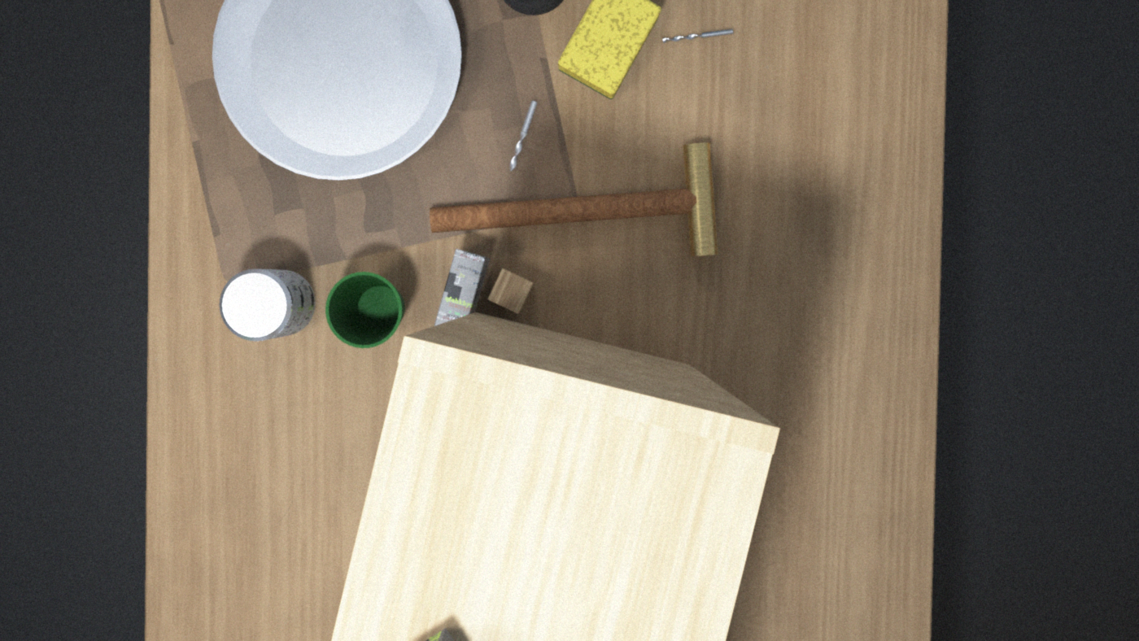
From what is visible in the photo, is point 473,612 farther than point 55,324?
No

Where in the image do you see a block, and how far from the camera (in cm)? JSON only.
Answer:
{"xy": [510, 290], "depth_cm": 127.9}

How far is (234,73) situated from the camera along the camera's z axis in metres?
1.29

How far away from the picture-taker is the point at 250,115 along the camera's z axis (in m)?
1.29

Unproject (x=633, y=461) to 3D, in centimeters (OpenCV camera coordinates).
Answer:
(3.7, 8.1, 75.5)

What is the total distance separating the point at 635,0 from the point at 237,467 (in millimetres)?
608

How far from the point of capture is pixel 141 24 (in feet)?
6.44

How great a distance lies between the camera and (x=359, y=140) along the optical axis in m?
1.31

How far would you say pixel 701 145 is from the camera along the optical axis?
50.78 inches

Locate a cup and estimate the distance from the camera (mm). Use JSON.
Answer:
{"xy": [364, 310], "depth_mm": 1317}

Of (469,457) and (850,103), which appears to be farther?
(850,103)

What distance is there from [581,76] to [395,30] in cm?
19.4

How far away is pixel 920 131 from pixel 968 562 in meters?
0.91

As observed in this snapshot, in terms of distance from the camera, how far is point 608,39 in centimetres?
127.3

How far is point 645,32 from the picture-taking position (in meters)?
1.27

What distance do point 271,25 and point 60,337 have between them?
876mm

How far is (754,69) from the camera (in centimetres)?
131.4

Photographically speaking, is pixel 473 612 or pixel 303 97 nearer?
pixel 473 612

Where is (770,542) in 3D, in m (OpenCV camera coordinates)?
(0.203, 0.224, 1.328)
